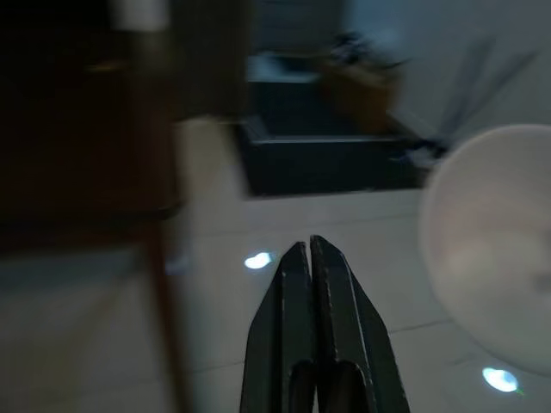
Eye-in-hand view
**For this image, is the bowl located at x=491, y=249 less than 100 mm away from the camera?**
No

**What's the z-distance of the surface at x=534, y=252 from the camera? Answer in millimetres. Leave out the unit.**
156

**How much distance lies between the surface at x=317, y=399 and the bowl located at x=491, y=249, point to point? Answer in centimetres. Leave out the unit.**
12.6

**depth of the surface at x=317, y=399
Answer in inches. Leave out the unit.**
2.8

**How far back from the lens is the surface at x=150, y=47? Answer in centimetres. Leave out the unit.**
89.9

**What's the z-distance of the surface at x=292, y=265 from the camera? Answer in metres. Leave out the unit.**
0.090

